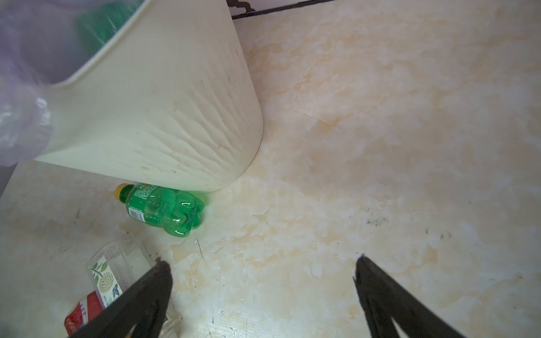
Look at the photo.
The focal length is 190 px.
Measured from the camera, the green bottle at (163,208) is 28 cm away.
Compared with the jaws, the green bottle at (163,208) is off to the left.
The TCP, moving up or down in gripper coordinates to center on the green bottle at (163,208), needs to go 10 cm down.
